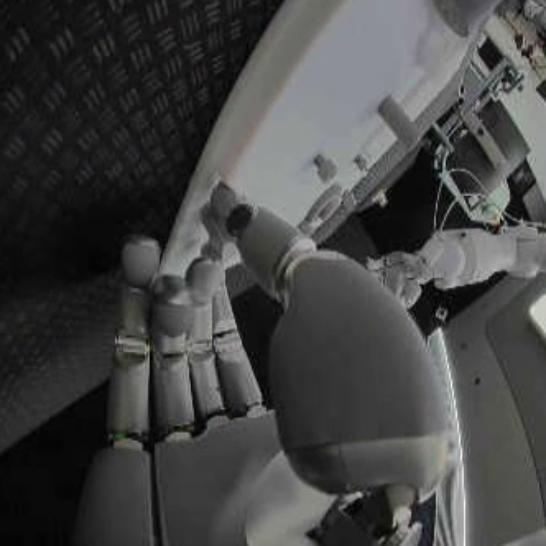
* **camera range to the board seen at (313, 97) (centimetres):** 8.9
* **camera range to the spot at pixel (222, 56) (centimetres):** 6.8
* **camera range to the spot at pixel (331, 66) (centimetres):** 7.9
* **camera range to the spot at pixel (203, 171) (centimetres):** 10.0
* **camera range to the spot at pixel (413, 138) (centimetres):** 13.8
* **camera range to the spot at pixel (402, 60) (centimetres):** 11.3
